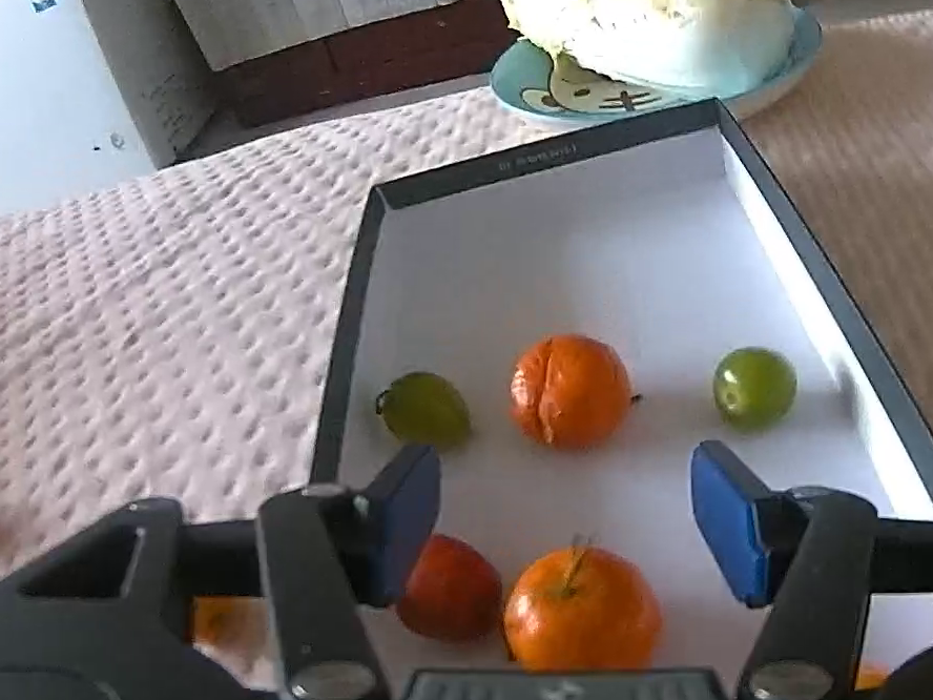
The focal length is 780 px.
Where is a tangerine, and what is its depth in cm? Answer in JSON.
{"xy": [573, 391], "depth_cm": 24.8}
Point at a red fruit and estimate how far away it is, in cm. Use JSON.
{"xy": [450, 600], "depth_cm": 19.2}
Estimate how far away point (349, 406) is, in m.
0.268
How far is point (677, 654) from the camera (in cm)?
19.6
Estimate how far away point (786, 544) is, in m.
0.088
